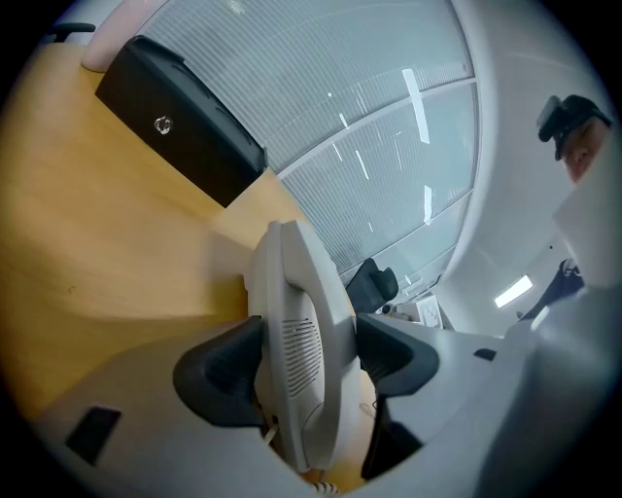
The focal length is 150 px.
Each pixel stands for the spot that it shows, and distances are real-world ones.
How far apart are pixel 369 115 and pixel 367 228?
0.76m

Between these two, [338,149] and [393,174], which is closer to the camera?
[338,149]

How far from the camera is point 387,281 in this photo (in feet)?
3.49

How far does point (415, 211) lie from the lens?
1.10 metres

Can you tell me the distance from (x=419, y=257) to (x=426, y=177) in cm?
119.4

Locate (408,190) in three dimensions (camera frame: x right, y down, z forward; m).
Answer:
(0.723, -0.424, 0.932)

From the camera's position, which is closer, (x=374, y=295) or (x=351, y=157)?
(x=351, y=157)

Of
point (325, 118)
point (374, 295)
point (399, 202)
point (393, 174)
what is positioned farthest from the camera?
point (374, 295)

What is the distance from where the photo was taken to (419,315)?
194 mm

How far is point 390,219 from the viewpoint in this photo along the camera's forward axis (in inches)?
43.13

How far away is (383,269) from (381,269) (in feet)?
0.11

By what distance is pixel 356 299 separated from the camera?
1.03 meters

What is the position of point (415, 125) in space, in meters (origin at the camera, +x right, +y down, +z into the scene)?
(0.618, -0.720, 0.609)

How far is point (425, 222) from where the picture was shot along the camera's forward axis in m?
1.23

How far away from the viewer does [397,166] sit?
31.07 inches

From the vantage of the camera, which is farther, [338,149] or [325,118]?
[338,149]

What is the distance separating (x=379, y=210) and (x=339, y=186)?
1.298ft

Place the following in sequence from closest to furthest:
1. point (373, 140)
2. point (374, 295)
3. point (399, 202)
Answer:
point (373, 140), point (399, 202), point (374, 295)

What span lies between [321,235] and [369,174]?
0.52 m

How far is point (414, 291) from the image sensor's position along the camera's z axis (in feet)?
9.05

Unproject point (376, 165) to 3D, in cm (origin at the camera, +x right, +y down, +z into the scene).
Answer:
(39.0, -48.6, 76.7)

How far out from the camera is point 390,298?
1.13 m

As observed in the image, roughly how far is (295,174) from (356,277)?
0.79m
